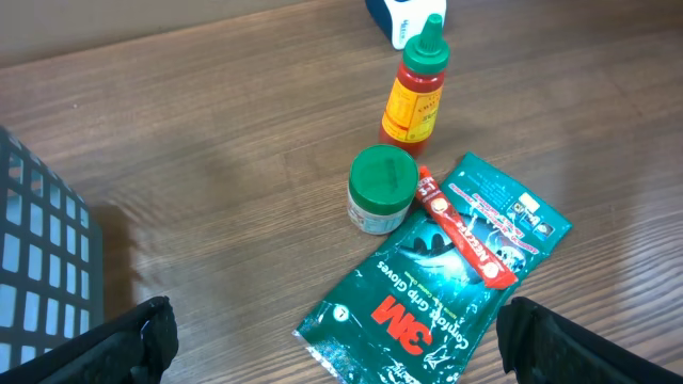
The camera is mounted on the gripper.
Q1. How far is the green lid at [382, 177] beyond where the jaws currently end, along the gripper axis? I need it in mm. No need to be exact.
A1. 228

Q2. What's the approach distance from the fingertips to the green pouch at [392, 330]? I need it in mm. No need to be exact.
A2. 165

Q3. Project the fingertip-to-bottle at [409, 118] vector onto the approach axis: how long is it? I need it in mm. No need to be exact.
A3. 285

Q4. Give the lateral move that would center the gripper on the green pouch. I need it in mm. No need to be exact.
A4. right: 47

Q5. is it lined up with the bottle at [409, 118] within 40 millimeters or not
(yes/no)
A5. No.

Q6. Say whether the green lid at [382, 177] is left of the gripper. (yes/no)
A6. No.

